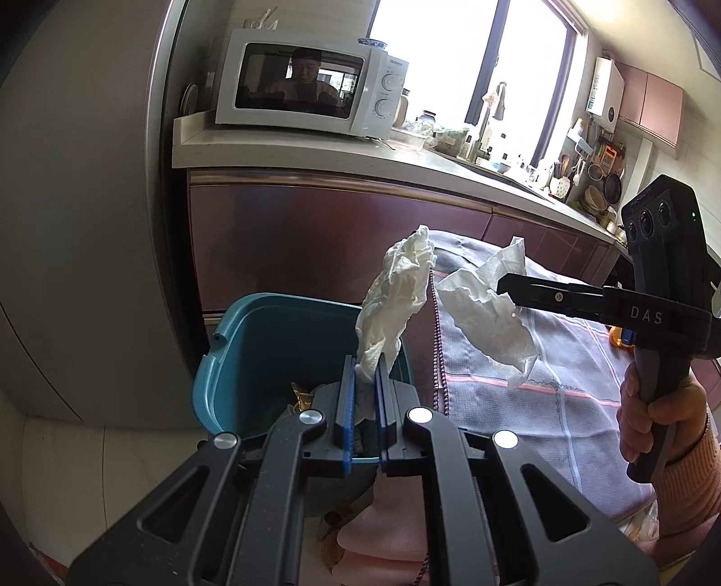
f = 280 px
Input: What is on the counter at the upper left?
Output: It is a white microwave oven.
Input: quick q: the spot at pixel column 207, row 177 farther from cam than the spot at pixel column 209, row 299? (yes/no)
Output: no
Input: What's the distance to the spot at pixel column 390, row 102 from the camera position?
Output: 59.6 cm
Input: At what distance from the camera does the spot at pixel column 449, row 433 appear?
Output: 7.1 cm
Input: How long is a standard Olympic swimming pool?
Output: A standard Olympic swimming pool is 50 metres long.
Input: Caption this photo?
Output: Hand-held grippers hold crumpled tissues by a teal bin in a kitchen.
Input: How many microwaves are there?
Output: There is one microwave.
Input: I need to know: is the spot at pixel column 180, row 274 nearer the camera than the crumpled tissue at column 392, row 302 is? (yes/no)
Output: no
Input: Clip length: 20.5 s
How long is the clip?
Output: 20.5 seconds
